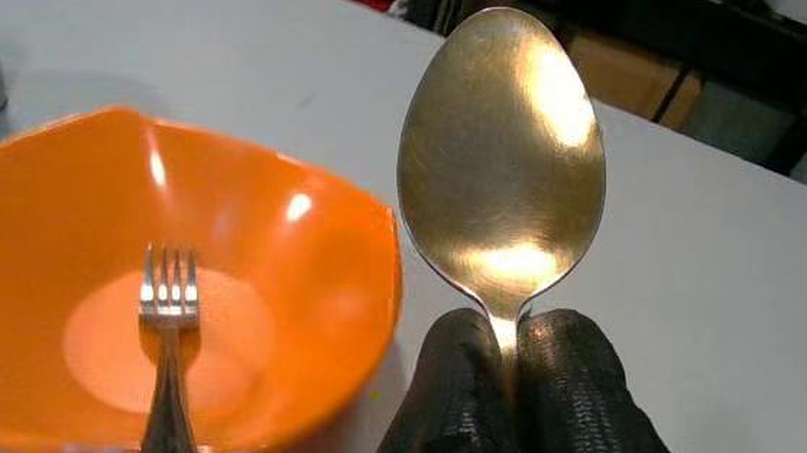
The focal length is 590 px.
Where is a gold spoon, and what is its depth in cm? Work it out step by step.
Location: (501, 161)
Edges: (399, 151), (589, 242)
Size in the image = √((589 − 399)² + (242 − 151)²) = 211 px
True size ≈ 4.3 cm
Depth = focal length × true size / size in the image = 590 × 4.3 / 211 = 12.0 cm
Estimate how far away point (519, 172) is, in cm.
11.8
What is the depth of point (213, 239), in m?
0.30
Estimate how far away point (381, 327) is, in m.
0.25
